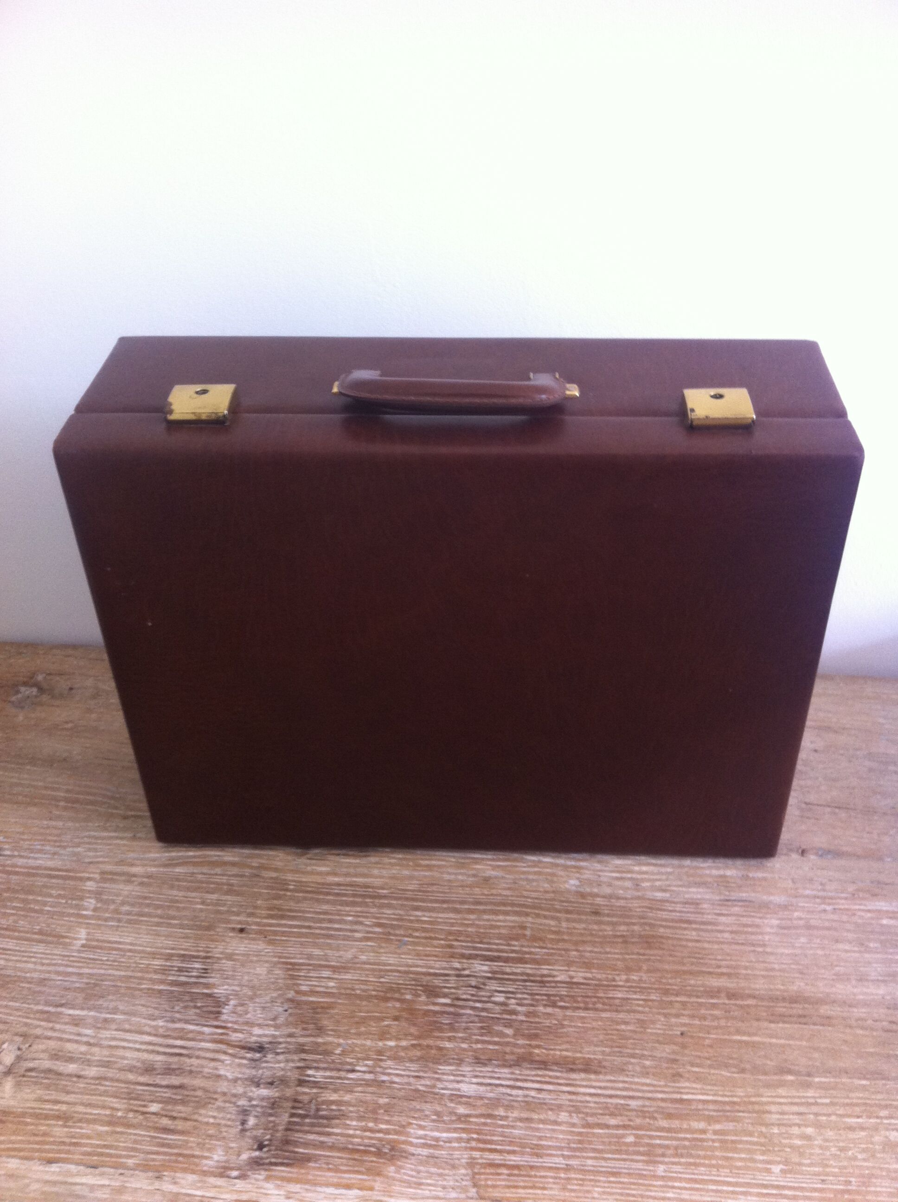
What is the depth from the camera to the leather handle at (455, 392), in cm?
70.5
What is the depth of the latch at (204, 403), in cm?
71.4
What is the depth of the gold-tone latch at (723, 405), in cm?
69.6
